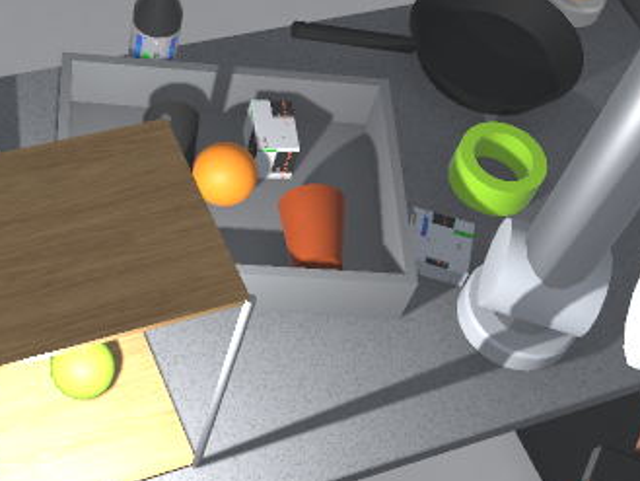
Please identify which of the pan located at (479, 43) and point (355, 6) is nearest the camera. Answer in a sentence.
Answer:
Of the pan located at (479, 43) and point (355, 6), the one in front from the camera's view is the pan located at (479, 43).
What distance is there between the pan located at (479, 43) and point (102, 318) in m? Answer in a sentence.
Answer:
The pan located at (479, 43) and point (102, 318) are 0.91 m apart.
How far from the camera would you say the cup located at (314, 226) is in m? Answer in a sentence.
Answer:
The picture puts the cup located at (314, 226) at a depth of 1.33 m.
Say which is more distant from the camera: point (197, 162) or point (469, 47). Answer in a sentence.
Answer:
Comparing point (469, 47) and point (197, 162), the more distant object is point (469, 47).
